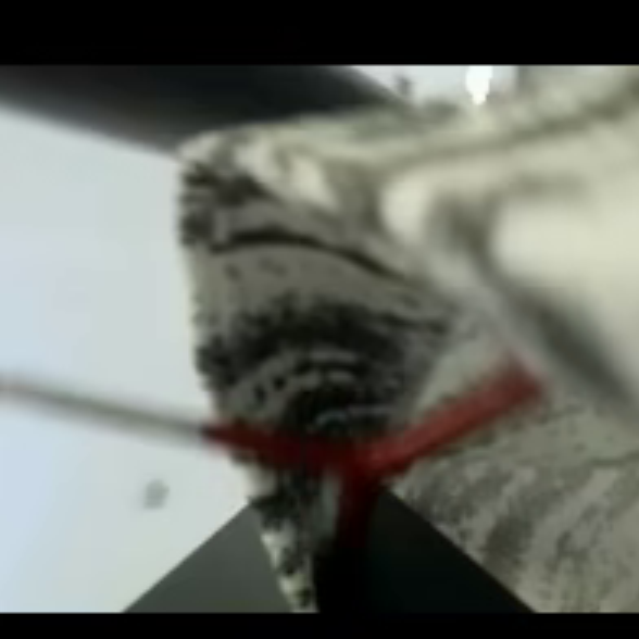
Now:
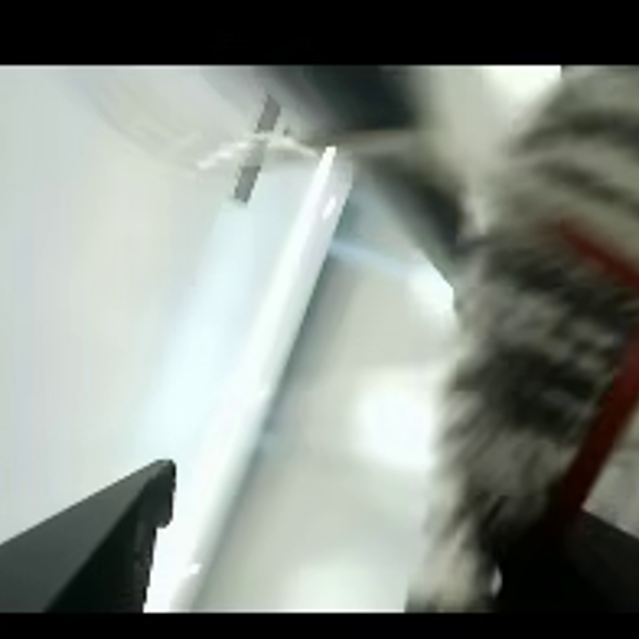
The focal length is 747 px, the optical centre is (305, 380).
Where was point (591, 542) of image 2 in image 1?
on the gripper
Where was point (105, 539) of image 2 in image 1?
on the gripper
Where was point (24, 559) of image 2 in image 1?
on the gripper
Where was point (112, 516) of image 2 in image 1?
on the gripper
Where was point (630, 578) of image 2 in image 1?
on the gripper
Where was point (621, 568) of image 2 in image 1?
on the gripper
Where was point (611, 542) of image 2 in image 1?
on the gripper
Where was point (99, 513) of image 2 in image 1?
on the gripper
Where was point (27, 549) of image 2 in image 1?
on the gripper
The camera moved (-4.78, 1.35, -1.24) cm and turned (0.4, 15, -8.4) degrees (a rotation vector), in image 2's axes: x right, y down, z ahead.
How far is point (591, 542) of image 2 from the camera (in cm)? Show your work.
Match in image 1: it moves with the camera, so can't triangulate
Estimated depth ≈ 12.4 cm
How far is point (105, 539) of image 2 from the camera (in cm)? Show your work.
Match in image 1: it moves with the camera, so can't triangulate
Estimated depth ≈ 12.8 cm
